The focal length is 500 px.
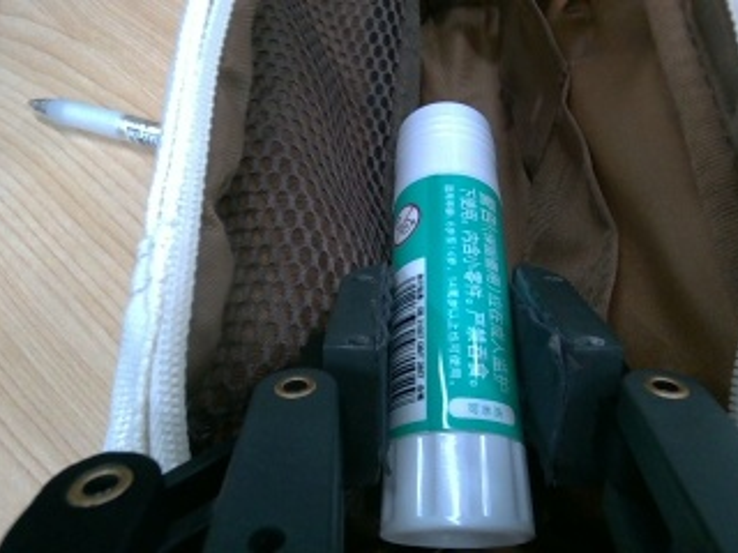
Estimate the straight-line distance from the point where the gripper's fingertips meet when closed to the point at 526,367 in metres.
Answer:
0.029

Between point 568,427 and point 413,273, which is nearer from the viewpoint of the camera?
point 568,427

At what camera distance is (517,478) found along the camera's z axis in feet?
0.262

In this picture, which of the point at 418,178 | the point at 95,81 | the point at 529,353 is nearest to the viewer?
the point at 529,353

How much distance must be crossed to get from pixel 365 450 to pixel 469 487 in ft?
0.057

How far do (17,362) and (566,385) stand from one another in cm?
19.5

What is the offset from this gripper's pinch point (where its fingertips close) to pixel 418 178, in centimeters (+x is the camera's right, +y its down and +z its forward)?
(-0.7, -2.9, 0.2)

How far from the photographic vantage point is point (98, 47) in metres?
0.253

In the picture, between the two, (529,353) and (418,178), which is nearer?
(529,353)

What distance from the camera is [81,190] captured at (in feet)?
0.713

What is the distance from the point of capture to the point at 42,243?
0.209 m

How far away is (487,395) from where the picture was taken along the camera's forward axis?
0.276ft

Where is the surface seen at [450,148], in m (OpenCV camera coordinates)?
(0.019, -0.030, 0.116)

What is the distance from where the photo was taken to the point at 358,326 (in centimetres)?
7.7

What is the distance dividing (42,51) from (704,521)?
0.317m

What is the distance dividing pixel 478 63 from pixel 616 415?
0.159 m

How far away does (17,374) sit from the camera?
18.7cm

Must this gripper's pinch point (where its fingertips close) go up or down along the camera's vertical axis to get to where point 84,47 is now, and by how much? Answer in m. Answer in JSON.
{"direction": "up", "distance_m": 0.119}

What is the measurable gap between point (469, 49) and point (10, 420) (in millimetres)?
213

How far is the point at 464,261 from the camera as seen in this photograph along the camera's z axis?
0.310ft

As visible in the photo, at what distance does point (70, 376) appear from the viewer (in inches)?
7.21

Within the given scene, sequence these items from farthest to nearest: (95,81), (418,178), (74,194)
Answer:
(95,81) > (74,194) > (418,178)

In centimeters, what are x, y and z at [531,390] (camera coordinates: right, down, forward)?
(2.8, 2.0, 8.4)

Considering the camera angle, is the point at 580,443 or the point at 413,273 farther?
the point at 413,273

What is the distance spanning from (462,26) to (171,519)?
0.193m

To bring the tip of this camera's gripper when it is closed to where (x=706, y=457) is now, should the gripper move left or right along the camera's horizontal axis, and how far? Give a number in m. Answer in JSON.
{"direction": "right", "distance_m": 0.020}

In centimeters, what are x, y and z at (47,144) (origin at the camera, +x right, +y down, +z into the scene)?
(-14.1, -5.9, 23.2)
